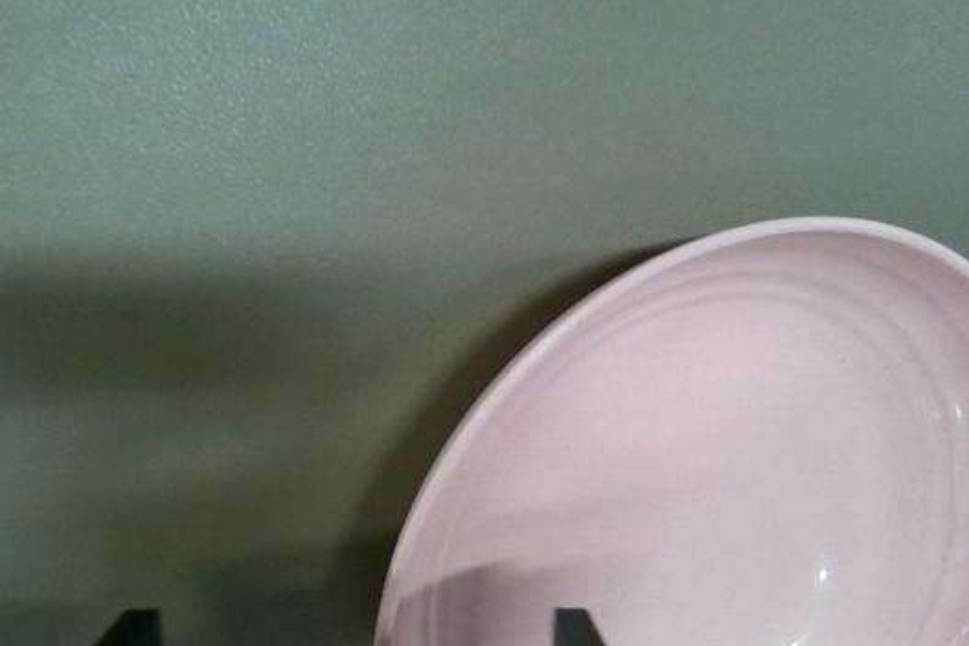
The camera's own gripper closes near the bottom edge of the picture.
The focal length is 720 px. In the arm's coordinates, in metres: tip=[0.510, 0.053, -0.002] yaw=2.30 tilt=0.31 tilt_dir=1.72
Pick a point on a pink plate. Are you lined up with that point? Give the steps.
Pink plate: pixel (729, 499)
Going straight down, the gripper lands at: (358, 629)
Offset right in the picture ≈ 0.103 m
Offset up in the picture ≈ 0.015 m
Picture right, in the arm's axes = (cos(yaw), sin(yaw)) = (cos(2.30), sin(2.30)) = (-0.666, 0.746)
Picture up, in the arm's axes = (-sin(yaw), cos(yaw)) = (-0.746, -0.666)
Move = offset right · picture right + offset up · picture up = 0.103 · (-0.666, 0.746) + 0.015 · (-0.746, -0.666) = (-0.080, 0.067) m
New position = tip + move = (0.510, 0.053) + (-0.080, 0.067) = (0.430, 0.120) m
Distance to move = √((-0.080)² + 0.067²) = 0.104 m
Lined up (within 0.02 m)? 0.104 ≥ 0.02, so no
